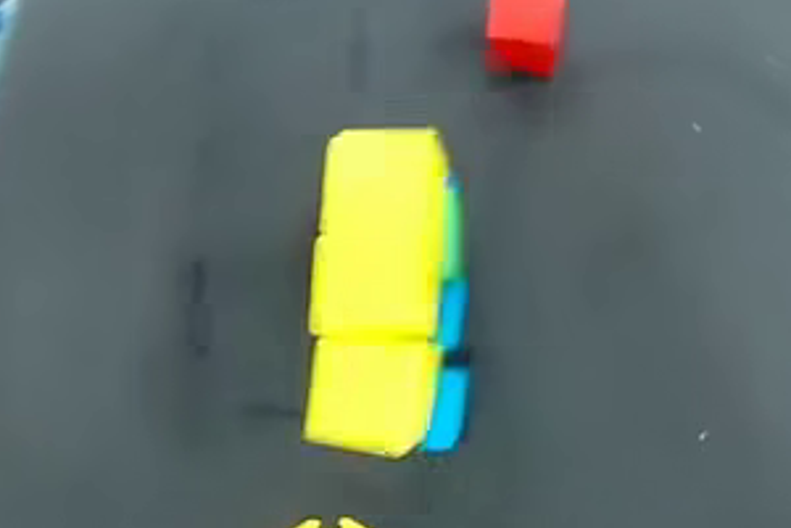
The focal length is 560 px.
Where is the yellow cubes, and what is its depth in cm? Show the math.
Position in the image: (380, 236)
Opposite edges: (311, 283), (435, 293)
Apparent size = sqrt((435 - 311)^2 + (293 - 283)^2) = 124 px
Real size ≈ 3.5 cm
Distance from the camera = focal length * real size / apparent size = 560 * 3.5 / 124 = 15.8 cm
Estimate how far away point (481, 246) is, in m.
0.23
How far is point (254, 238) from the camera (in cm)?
26.9
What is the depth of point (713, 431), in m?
0.19
